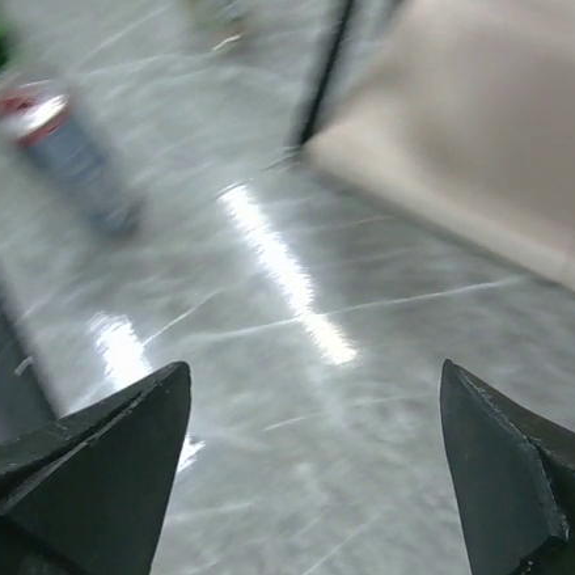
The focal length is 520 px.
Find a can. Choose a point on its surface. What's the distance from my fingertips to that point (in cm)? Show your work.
Where the fingertips would meet: pixel (312, 376), depth ≈ 14.9 cm
Can: pixel (34, 111), depth ≈ 31.1 cm
Ahead = object depth - fingertip depth = 31.1 - 14.9 = 16.2 cm
Right of the fingertips ≈ -17.5 cm
Down from the fingertips ≈ -14.1 cm
Total distance = sqrt(ahead^2 + right^2 + down^2) = sqrt(16.2^2 + (-17.5)^2 + (-14.1)^2) = 27.7 cm
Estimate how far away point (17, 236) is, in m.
0.432
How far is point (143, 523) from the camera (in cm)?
11.3
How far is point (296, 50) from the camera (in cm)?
49.3
